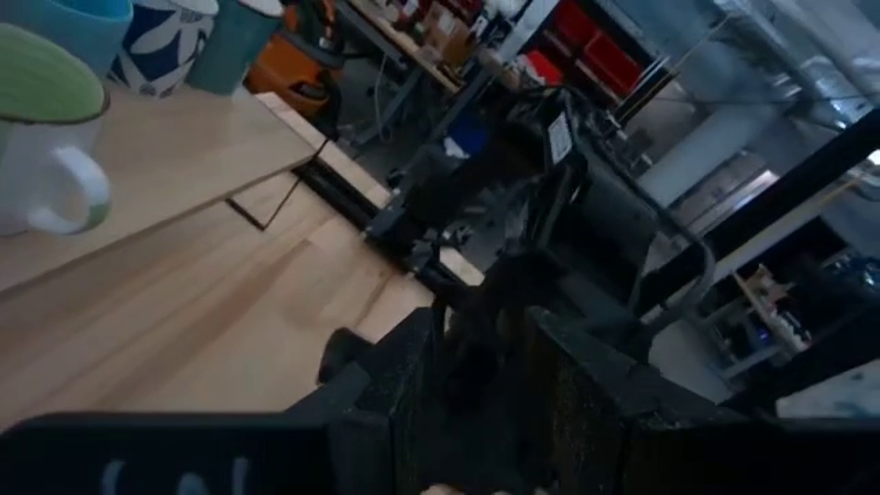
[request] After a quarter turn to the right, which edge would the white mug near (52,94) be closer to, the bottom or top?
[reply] Top.
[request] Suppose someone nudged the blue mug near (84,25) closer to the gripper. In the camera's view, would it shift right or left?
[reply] Right.
